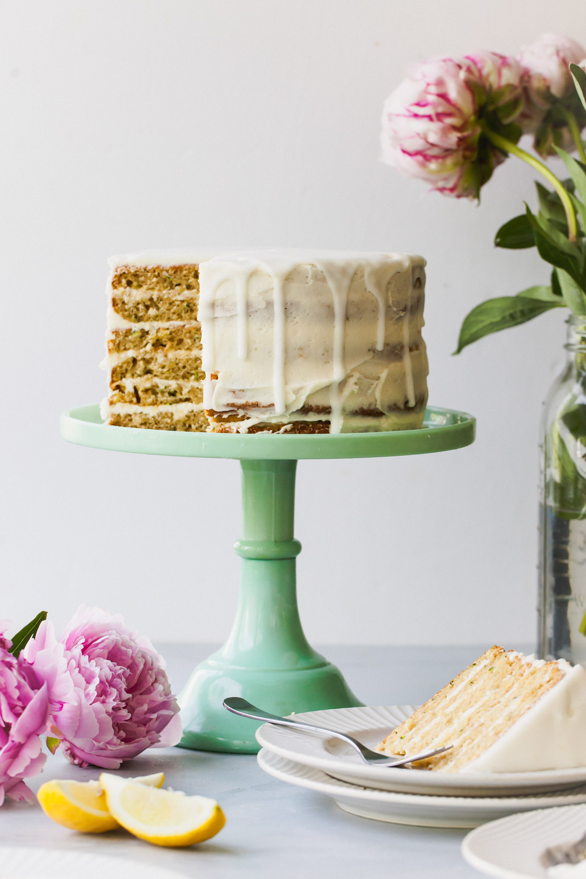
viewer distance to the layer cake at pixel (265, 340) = 1.048 meters
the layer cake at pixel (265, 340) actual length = 0.200 meters
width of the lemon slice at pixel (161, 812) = 0.028 meters
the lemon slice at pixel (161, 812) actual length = 0.062 meters
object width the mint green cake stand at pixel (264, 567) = 0.259 meters
